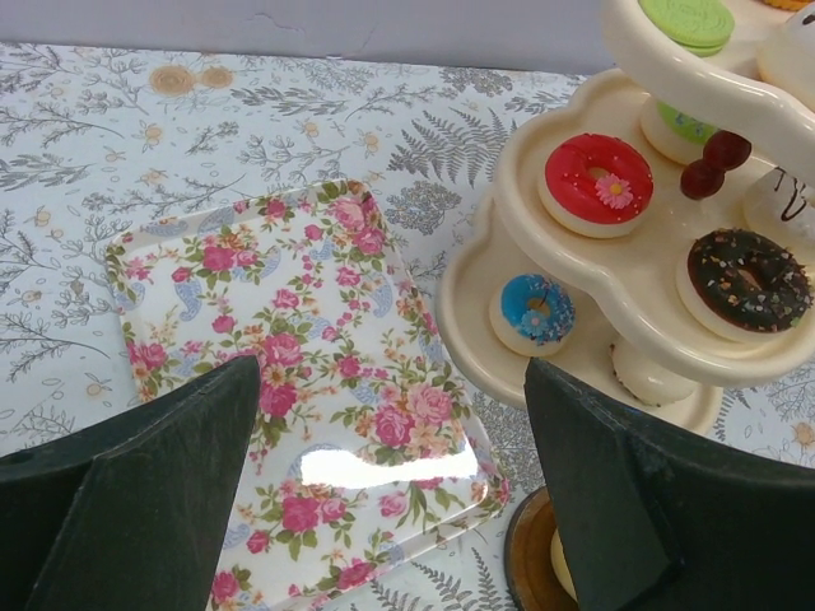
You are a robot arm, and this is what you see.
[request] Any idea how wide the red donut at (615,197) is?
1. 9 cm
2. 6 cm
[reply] 2
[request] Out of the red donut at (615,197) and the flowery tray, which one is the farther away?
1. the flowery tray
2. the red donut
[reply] 1
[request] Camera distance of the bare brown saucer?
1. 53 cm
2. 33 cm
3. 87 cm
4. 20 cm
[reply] 2
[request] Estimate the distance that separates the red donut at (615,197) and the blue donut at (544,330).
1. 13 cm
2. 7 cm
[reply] 1
